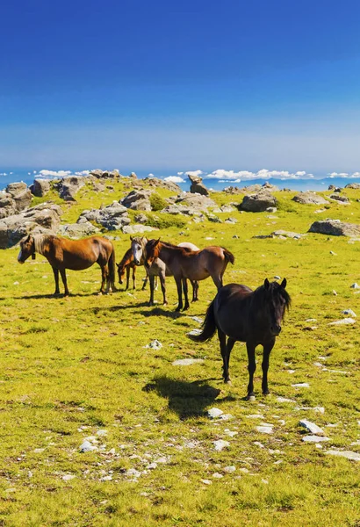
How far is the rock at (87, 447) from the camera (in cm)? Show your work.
Opposite edges: (79, 447), (97, 447)
Actual size ~ 33.0 cm
Size in pixels = 97 - 79 = 18 px
Focal length ~ 390 px
Distance from the camera = focal length * actual size / size in pixels = 390 * 33.0 / 18 = 715.0 cm
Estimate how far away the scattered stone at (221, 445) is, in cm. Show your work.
Opposite edges: (213, 445), (229, 445)
Actual size ~ 31.2 cm
Size in pixels = 229 - 213 = 16 px
Distance from the camera = focal length * actual size / size in pixels = 390 * 31.2 / 16 = 760.5 cm
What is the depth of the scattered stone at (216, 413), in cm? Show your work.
Opposite edges: (207, 412), (223, 412)
Actual size ~ 35.2 cm
Size in pixels = 223 - 207 = 16 px
Distance from the camera = focal length * actual size / size in pixels = 390 * 35.2 / 16 = 858.0 cm
